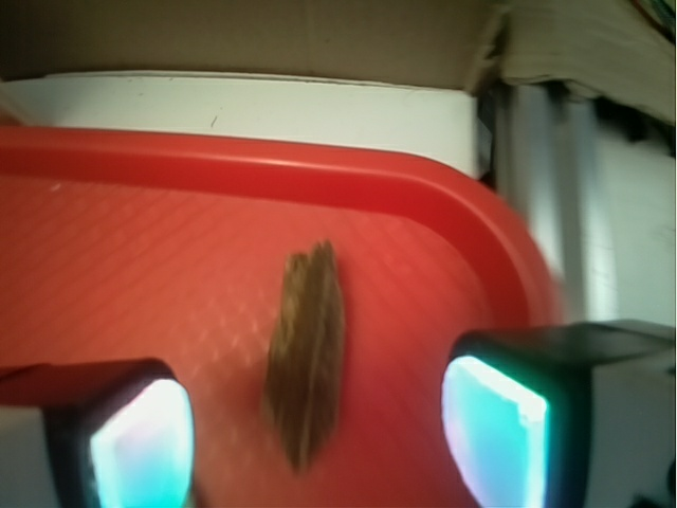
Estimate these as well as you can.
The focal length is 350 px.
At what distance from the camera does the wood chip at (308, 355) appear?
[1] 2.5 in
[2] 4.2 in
2
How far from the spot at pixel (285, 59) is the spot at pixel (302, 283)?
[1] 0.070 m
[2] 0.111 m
2
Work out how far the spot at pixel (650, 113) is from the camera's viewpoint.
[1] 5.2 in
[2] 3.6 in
1
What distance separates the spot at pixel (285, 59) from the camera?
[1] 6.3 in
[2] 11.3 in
1
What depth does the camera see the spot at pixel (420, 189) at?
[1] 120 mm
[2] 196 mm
1
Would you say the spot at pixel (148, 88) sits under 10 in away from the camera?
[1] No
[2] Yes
2
